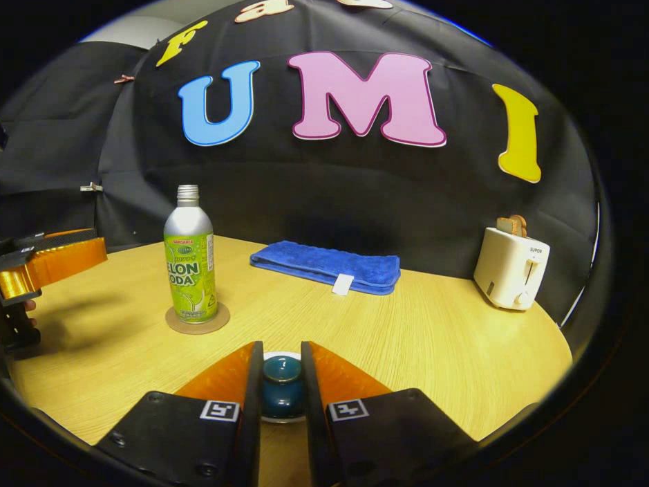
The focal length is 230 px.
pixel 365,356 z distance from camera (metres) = 0.242
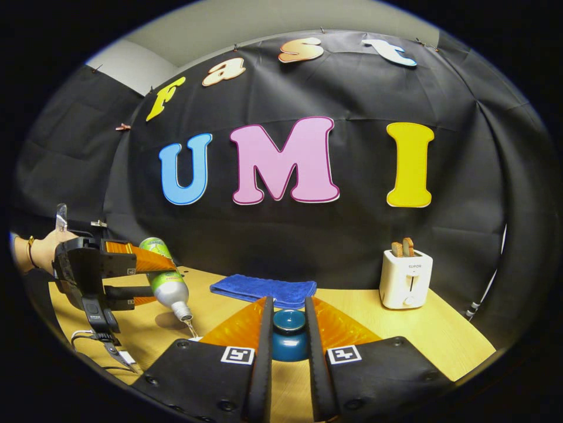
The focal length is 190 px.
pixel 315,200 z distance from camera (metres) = 0.603
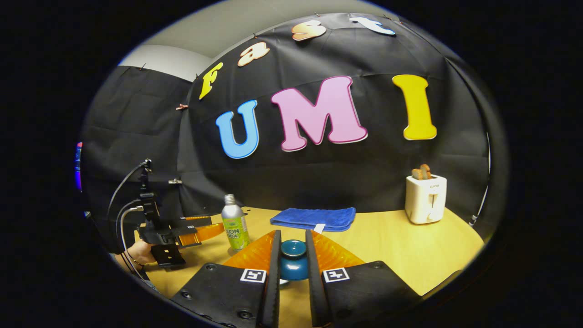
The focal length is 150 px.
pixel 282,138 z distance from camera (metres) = 0.685
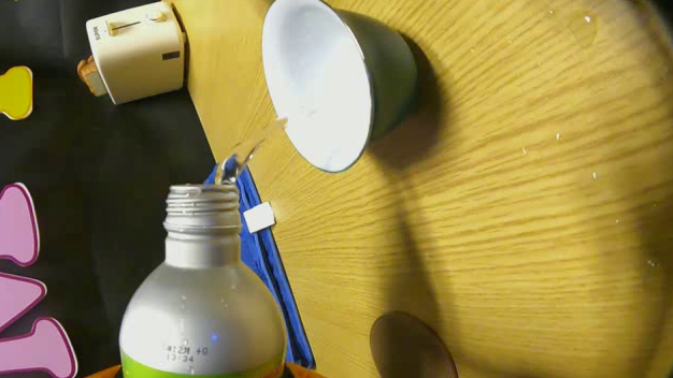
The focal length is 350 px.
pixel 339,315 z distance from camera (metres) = 0.312
